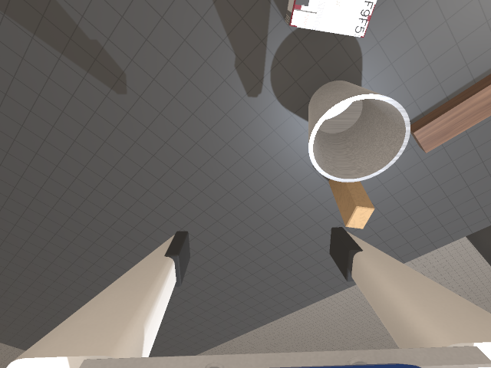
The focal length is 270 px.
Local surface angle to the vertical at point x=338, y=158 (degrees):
9
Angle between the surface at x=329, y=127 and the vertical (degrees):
90
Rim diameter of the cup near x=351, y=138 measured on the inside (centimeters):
6
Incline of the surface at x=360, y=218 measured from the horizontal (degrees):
0
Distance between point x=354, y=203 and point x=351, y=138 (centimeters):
5
